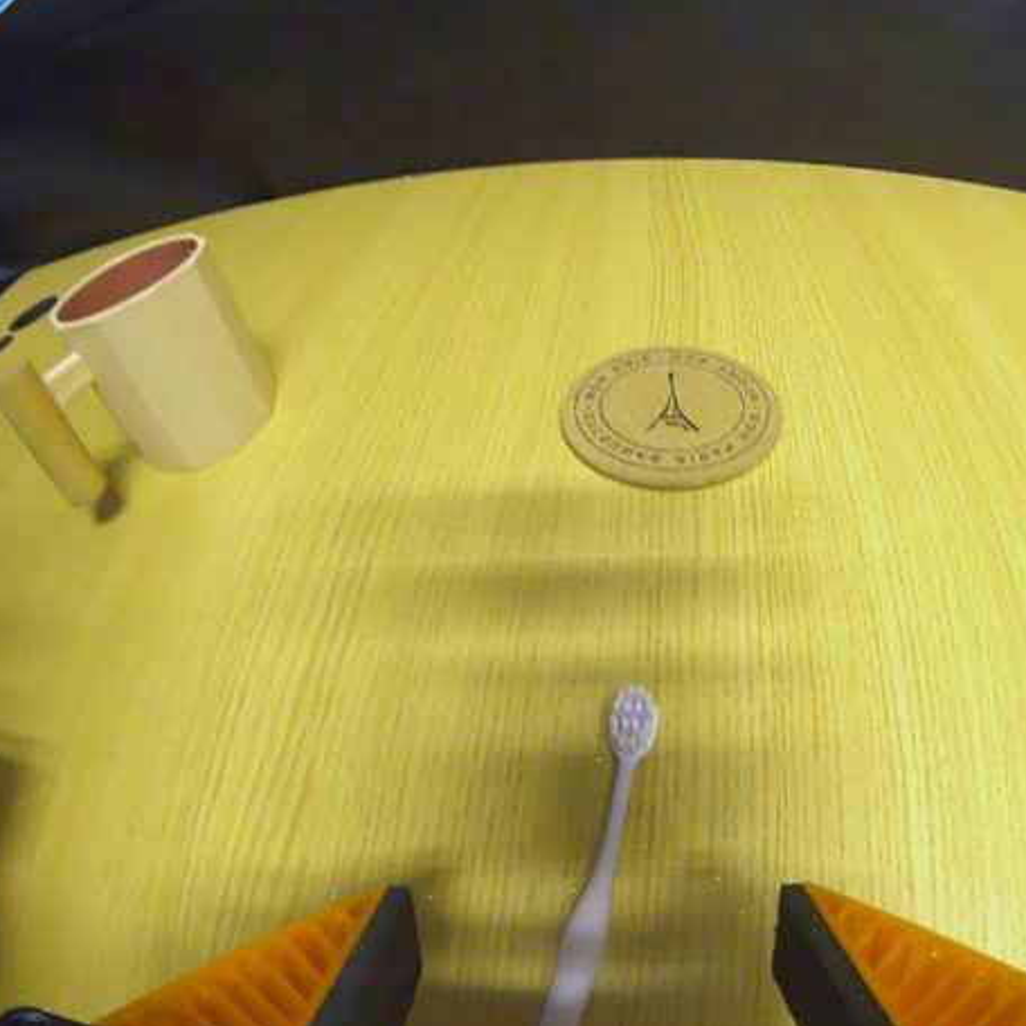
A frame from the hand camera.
Tell me how wide the coaster at pixel (673, 406) is. Give it in centimeters. No need to be exact.
9 cm or so.
Which is nearest the camera out of the white toothbrush at pixel (633, 714) and the cup at pixel (163, 349)?
Looks like the white toothbrush.
